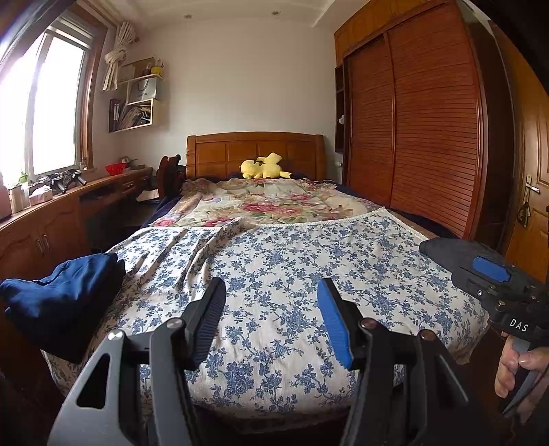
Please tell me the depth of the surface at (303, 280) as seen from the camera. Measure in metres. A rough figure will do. about 0.58 metres
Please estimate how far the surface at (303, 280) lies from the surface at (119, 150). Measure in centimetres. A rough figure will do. about 237 centimetres
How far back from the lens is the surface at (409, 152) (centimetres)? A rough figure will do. about 104 centimetres
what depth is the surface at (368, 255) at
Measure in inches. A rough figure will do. about 27 inches
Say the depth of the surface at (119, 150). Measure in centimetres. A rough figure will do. about 177 centimetres
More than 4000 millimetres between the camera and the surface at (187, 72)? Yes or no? no
